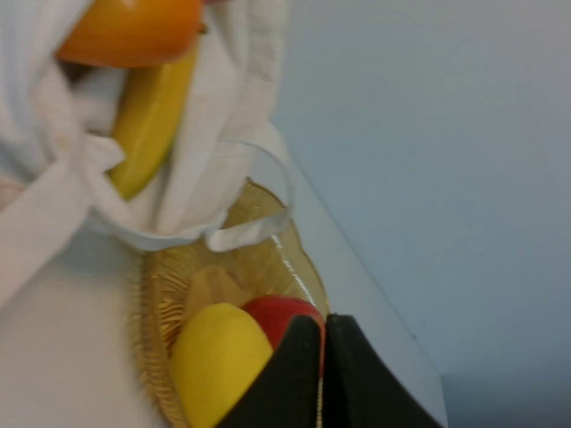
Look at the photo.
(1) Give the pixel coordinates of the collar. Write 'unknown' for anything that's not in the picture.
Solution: unknown
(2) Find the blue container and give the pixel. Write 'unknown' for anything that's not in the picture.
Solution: unknown
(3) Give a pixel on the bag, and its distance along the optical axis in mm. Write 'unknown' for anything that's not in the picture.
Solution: (216, 149), 343 mm
